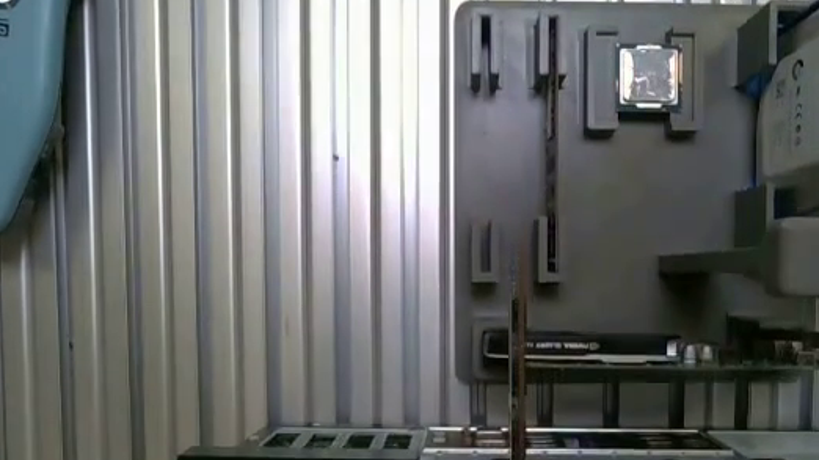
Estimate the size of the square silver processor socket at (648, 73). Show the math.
Physical size ≈ 3.6 cm
Endpoints: (647, 112), (650, 44)
Size in pixels = √((650 - 647)² + (112 - 44)²) = 68 px
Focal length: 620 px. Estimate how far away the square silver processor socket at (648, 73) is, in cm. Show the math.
Distance = focal length × physical size / size in pixels = 620 × 3.6 / 68 = 32.8 cm
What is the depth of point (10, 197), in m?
0.313
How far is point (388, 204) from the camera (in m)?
0.352
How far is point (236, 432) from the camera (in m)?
0.356
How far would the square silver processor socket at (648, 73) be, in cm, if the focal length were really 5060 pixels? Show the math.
Distance = focal length × physical size / size in pixels = 5060 × 3.6 / 68 = 267.9 cm
